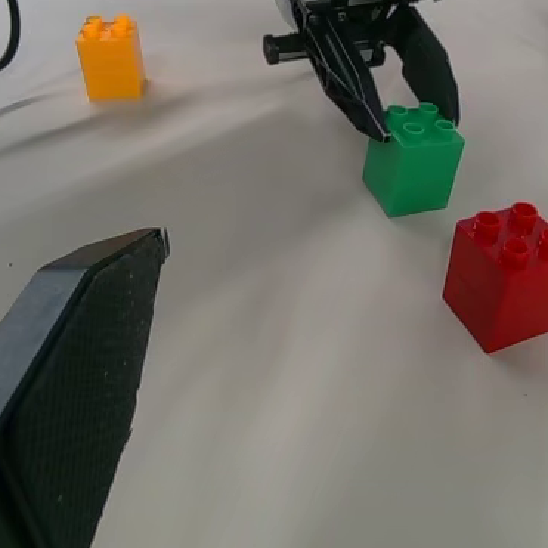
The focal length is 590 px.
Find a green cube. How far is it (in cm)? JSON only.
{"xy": [411, 170], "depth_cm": 25.5}
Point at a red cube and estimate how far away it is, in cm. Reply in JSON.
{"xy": [508, 276], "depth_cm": 18.6}
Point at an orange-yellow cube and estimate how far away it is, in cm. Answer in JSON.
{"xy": [108, 45], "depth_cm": 33.1}
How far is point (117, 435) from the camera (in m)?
0.079
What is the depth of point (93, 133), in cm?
31.8
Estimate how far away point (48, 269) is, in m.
0.076
